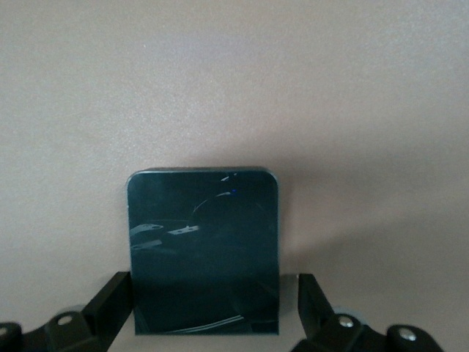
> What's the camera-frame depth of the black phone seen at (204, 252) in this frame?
13.9 centimeters
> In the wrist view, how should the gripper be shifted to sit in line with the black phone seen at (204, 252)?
left 0.5 centimeters; up 2.6 centimeters
